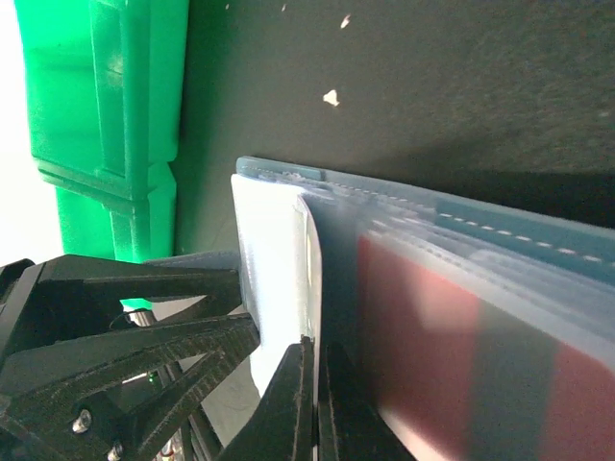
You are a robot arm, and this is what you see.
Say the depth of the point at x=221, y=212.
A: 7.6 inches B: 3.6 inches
A
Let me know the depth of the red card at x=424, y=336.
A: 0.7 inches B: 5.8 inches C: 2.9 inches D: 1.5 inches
C
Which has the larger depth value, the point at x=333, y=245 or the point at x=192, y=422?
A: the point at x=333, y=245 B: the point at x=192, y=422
B
